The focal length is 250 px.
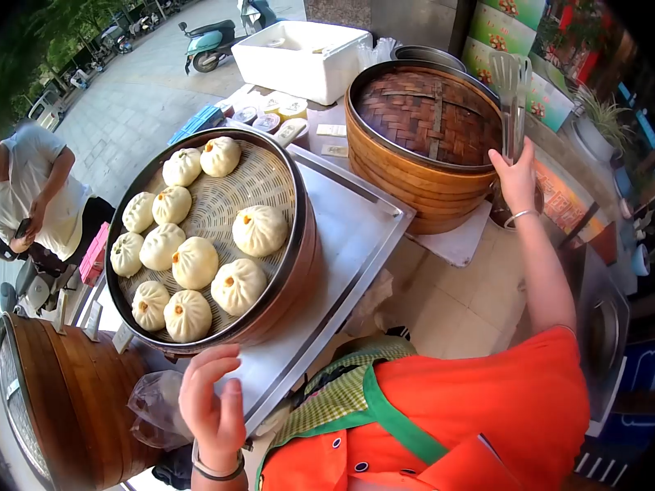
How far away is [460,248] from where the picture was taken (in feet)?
2.02

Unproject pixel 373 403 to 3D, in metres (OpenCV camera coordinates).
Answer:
(0.047, 0.154, 0.208)

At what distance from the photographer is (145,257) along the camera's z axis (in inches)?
13.42

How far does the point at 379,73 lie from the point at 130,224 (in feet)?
2.25

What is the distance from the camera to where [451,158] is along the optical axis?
0.43m

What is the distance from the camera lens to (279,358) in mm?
483

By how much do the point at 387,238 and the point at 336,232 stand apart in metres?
0.11

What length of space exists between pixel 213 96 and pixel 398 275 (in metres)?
2.88

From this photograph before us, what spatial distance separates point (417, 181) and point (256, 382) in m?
0.52

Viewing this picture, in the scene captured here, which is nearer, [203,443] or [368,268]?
[203,443]

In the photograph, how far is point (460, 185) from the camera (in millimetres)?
424

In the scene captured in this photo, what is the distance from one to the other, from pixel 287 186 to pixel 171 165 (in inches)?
9.67

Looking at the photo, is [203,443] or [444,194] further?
[444,194]

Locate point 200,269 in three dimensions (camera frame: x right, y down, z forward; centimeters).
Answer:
(-18.8, 3.5, 33.8)

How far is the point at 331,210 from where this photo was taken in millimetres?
559

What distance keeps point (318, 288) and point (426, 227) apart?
1.081 feet

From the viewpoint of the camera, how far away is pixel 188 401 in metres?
0.16

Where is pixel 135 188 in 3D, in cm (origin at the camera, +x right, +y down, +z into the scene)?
(-40.4, -12.5, 40.7)

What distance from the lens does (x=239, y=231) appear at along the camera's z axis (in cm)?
34.4

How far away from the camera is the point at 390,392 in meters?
0.21
